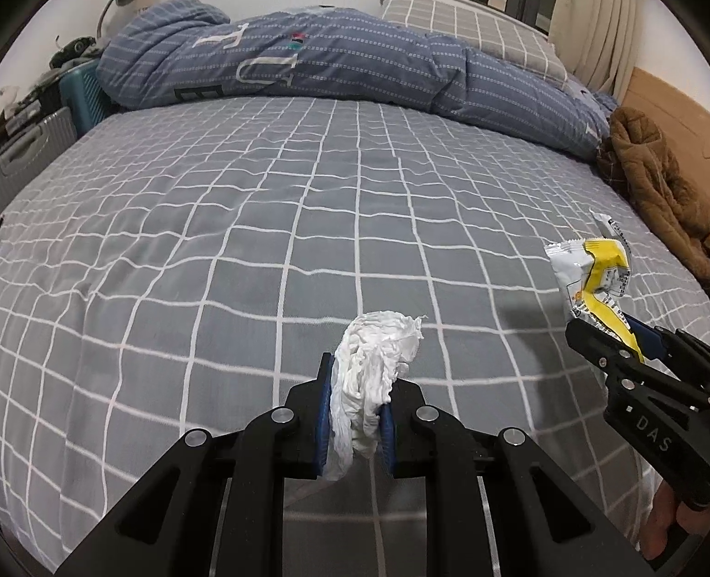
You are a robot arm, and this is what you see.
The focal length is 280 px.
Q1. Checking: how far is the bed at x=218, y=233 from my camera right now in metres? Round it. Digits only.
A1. 0.20

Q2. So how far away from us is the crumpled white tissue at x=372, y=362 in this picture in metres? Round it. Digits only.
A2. 0.09

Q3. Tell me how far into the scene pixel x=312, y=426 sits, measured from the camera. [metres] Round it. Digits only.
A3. 0.07

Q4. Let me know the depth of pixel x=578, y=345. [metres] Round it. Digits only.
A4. 0.12

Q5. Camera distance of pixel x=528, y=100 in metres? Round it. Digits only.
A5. 0.51

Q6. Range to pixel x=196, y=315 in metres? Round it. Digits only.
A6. 0.15

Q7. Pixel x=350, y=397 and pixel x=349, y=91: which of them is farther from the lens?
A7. pixel x=349, y=91

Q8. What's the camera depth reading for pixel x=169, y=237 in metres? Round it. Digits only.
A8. 0.19

